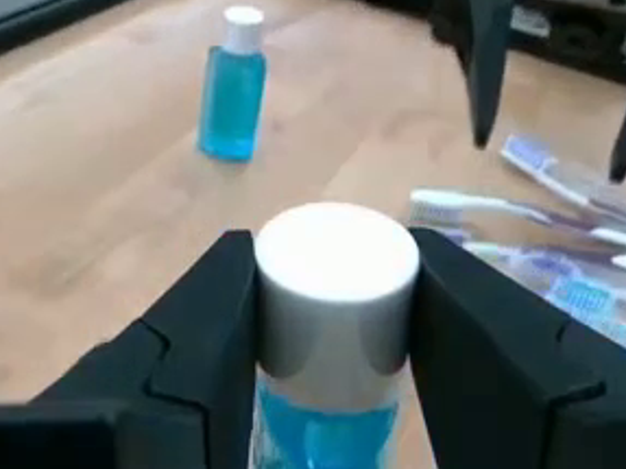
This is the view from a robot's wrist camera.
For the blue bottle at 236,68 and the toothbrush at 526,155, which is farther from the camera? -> toothbrush
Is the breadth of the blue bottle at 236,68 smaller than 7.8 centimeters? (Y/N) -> Y
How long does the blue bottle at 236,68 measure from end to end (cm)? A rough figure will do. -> 9
